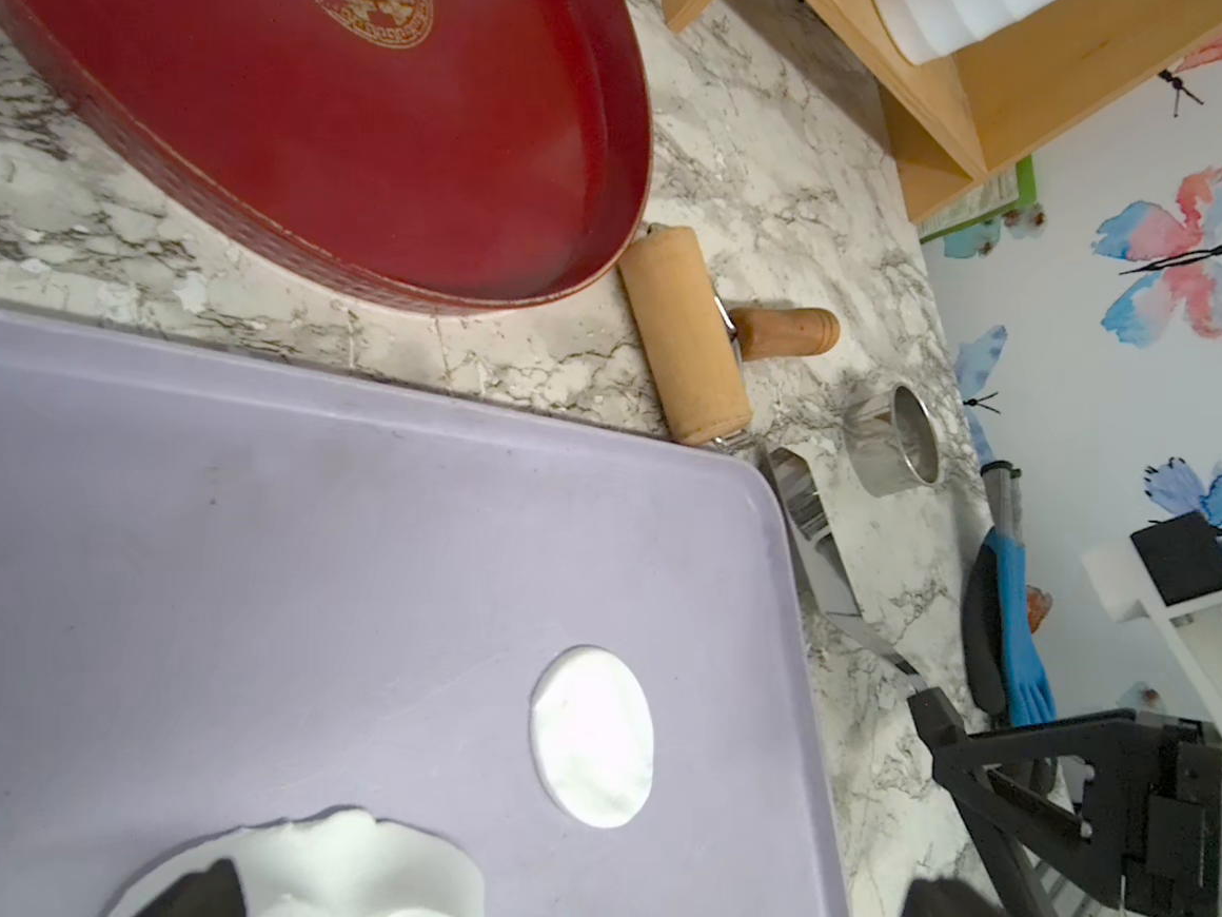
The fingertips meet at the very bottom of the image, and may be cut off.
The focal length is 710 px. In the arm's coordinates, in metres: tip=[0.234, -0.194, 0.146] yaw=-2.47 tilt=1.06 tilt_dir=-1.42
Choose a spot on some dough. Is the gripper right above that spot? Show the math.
Dough: at (591, 713)
Going straight down, the gripper lands at: (239, 865)
Gap right in the image ≈ 0.126 m
Gap up in the image ≈ 0.046 m
Image right, in the arm's axes = (cos(yaw), sin(yaw)) = (cos(-2.47), sin(-2.47)) = (-0.783, -0.622)
Image up, in the arm's axes = (-sin(yaw), cos(yaw)) = (0.622, -0.783)
Move = gap right · image right + gap up · image up = 0.126 · (-0.783, -0.622) + 0.046 · (0.622, -0.783) = (-0.070, -0.114) m
Goal = tip + move = (0.234, -0.194) + (-0.070, -0.114) = (0.164, -0.308) m
Length of the move = √((-0.070)² + (-0.114)²) = 0.134 m
Lined up (within 0.02 m)? 0.134 ≥ 0.02, so no
